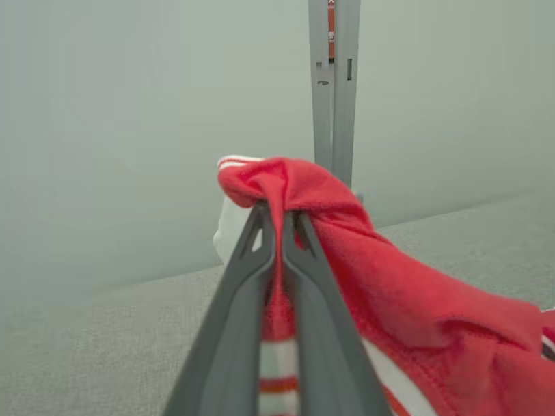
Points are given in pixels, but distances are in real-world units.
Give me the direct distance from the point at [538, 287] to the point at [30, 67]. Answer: Straight line: 66.2 cm.
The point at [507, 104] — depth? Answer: About 63.0 cm from the camera.
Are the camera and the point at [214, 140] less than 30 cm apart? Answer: No
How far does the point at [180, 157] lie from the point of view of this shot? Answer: 56.6 cm or so.
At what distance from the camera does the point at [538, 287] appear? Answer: Estimated at 30.1 cm.
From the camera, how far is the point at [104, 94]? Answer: That's 48.5 cm.
